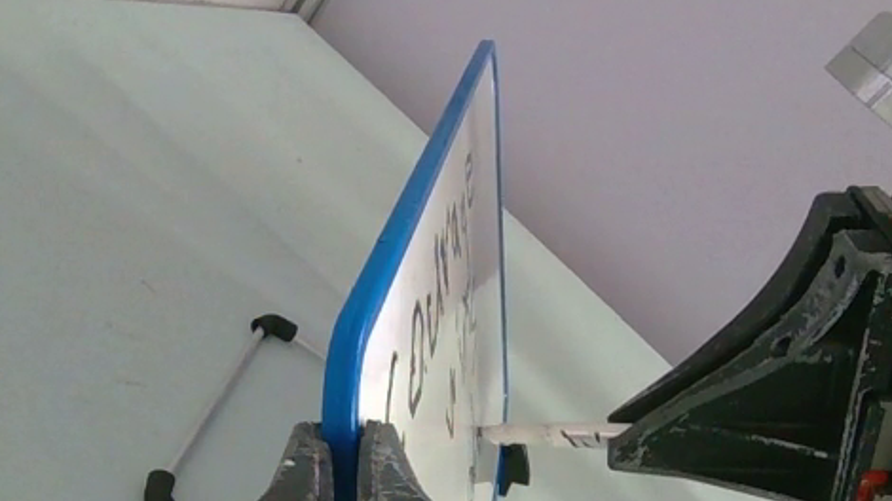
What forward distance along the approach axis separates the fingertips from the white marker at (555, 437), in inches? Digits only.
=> 4.0
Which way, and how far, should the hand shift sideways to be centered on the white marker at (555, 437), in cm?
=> 8.0 right
